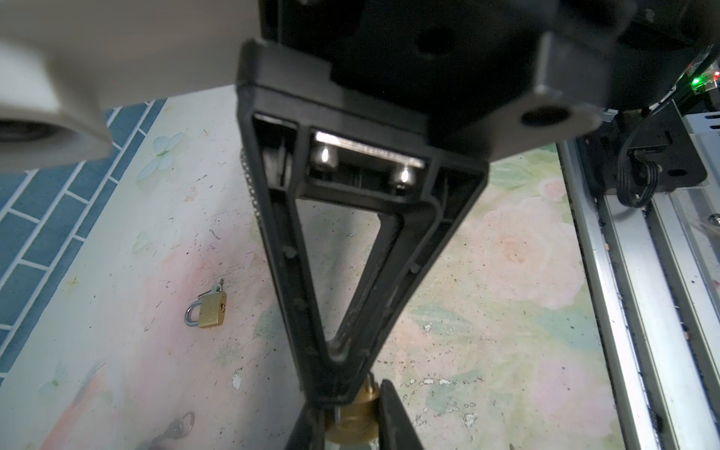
What's the depth of the point at (642, 251) in this frame? [cm] Tell me briefly.
=> Maybe 20.1 cm.
is the small brass padlock at (356, 418) closer than 9 cm to the camera
Yes or no?
=> yes
What depth does the camera see the point at (603, 140) at? [cm] Tell me briefly.
=> Around 23.2 cm.
